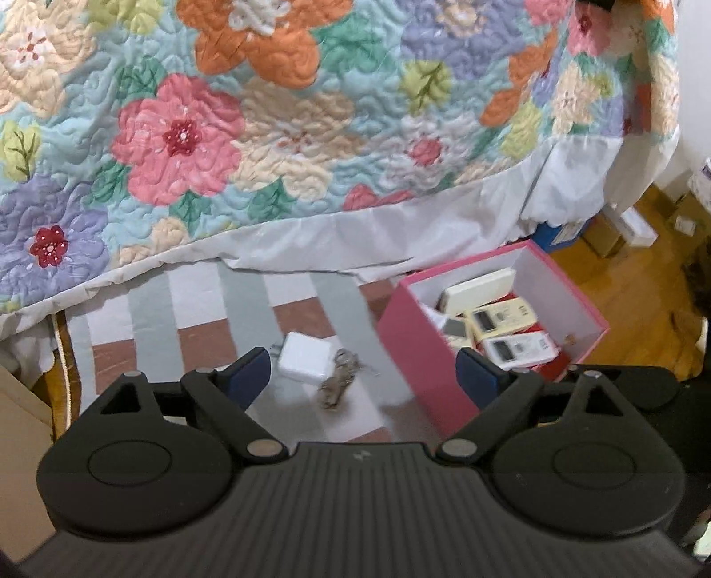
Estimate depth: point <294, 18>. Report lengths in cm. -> 24.1 centimetres
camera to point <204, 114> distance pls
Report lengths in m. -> 0.318 metres
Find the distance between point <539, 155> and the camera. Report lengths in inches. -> 22.4 inches
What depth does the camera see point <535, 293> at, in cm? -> 51.2 centimetres
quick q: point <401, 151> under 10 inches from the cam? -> no
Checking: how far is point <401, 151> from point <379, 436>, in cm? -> 34.5 centimetres
